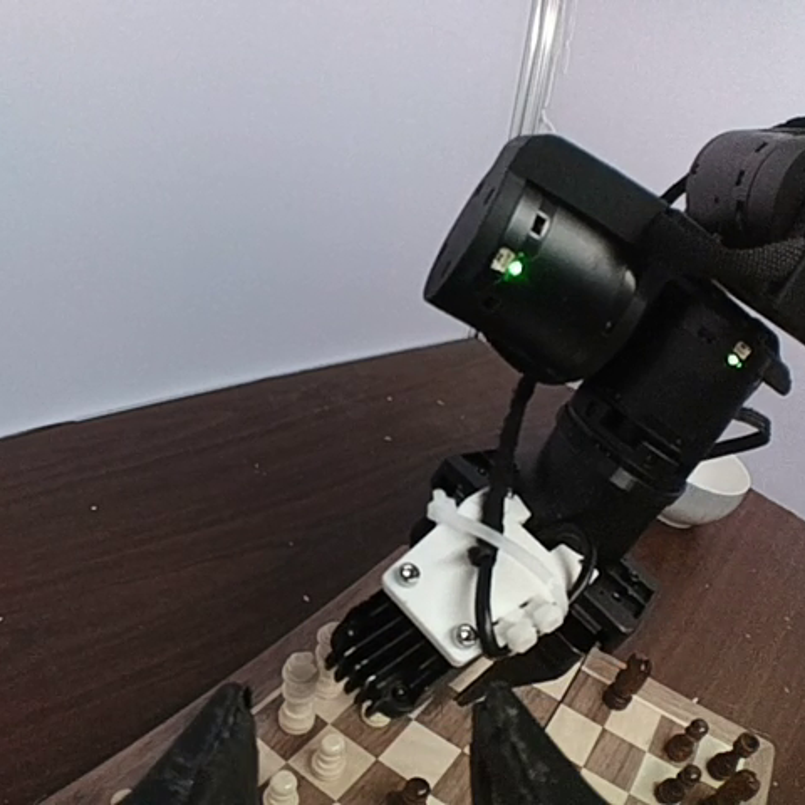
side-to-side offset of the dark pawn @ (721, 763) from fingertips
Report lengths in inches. Estimate: 7.6 inches to the right.
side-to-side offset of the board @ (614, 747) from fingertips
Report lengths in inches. Estimate: 5.3 inches to the right.
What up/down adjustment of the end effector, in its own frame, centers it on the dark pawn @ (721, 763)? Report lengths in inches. Shift 6.9 inches down.
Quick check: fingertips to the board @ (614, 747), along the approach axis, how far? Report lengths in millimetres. 90 millimetres along the approach axis.
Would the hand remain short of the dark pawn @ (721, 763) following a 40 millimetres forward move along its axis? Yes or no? Yes
